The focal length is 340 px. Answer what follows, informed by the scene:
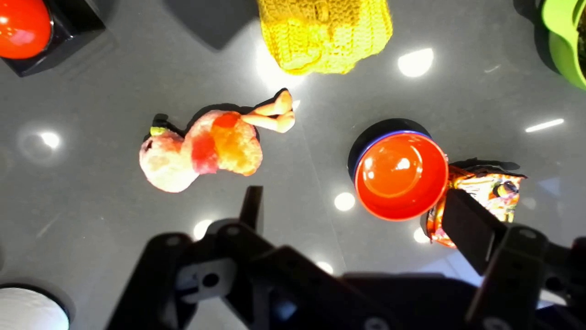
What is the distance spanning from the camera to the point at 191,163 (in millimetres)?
443

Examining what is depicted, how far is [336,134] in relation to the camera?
51.5 cm

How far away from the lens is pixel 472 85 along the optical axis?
49.9 cm

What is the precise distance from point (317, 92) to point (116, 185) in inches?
13.47

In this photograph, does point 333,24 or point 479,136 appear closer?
point 333,24

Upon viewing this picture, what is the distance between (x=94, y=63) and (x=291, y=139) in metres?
0.29

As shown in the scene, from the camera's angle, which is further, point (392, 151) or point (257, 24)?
point (392, 151)

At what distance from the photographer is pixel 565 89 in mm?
512

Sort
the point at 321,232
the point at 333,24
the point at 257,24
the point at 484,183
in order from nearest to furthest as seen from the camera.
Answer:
the point at 333,24, the point at 257,24, the point at 484,183, the point at 321,232

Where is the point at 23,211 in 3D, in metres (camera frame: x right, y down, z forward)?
(-0.427, 0.072, 0.533)

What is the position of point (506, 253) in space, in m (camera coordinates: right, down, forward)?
(0.062, 0.026, 0.098)

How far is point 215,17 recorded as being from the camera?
1.426ft

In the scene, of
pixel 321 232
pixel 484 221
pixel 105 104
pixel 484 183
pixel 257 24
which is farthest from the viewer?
pixel 321 232

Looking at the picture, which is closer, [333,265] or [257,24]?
[257,24]

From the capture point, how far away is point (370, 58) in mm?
471

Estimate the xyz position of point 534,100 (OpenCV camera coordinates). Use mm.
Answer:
(370, -100, 515)

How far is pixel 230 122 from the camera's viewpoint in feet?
1.45

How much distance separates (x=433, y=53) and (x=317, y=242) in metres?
0.36

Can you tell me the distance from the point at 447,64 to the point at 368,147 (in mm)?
165

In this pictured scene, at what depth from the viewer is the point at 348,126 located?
0.51 meters

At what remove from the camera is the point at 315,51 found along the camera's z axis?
422 millimetres

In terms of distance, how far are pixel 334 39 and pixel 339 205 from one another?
0.27 meters

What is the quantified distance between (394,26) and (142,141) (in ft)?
1.29
